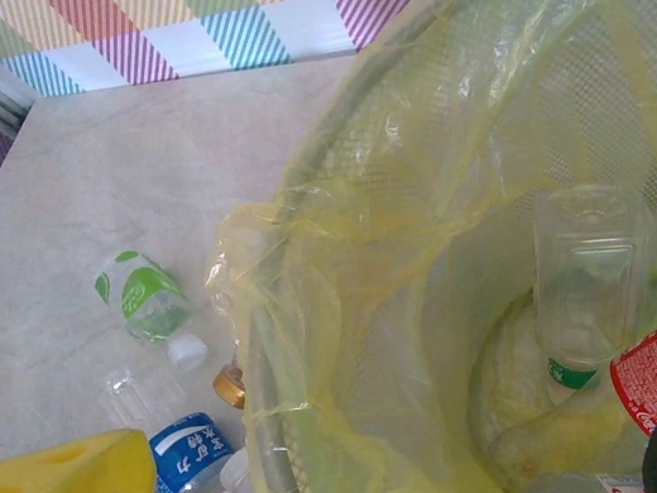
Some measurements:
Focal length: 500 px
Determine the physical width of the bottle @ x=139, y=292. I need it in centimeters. 6.1 centimeters wide.
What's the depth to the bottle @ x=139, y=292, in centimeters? 46.9 centimeters from the camera.
